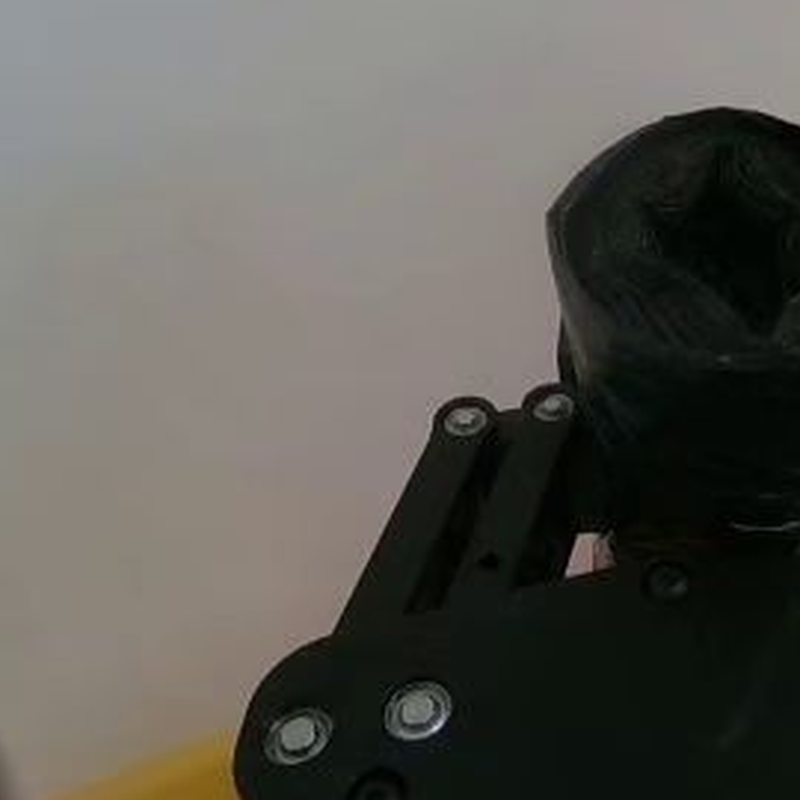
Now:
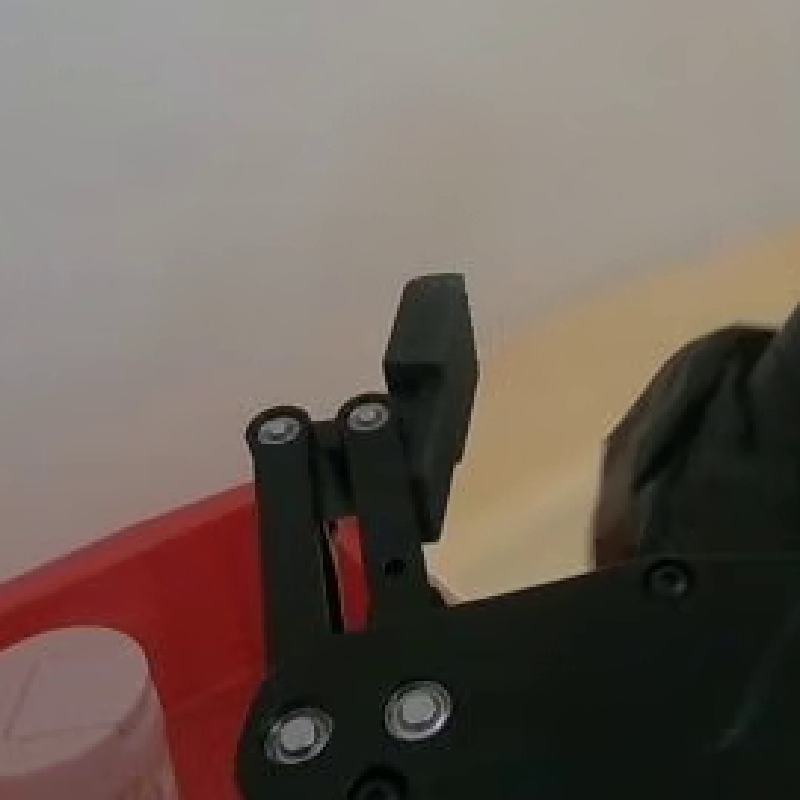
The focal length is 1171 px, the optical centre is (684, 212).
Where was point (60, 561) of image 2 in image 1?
hidden
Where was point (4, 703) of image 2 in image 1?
hidden
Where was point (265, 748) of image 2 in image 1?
on the gripper
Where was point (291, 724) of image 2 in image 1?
on the gripper
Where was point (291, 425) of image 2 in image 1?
on the gripper
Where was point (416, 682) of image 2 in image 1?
on the gripper
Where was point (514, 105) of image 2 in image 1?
out of view
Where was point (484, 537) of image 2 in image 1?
out of view
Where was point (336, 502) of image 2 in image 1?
on the gripper
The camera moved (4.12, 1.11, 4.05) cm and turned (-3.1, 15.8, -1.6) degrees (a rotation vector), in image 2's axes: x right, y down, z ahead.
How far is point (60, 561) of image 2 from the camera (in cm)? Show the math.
Match in image 1: hidden, so can't triangulate
Depth by eye ≈ 37.6 cm
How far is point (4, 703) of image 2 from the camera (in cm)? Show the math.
Match in image 1: hidden, so can't triangulate
Depth by eye ≈ 29.5 cm
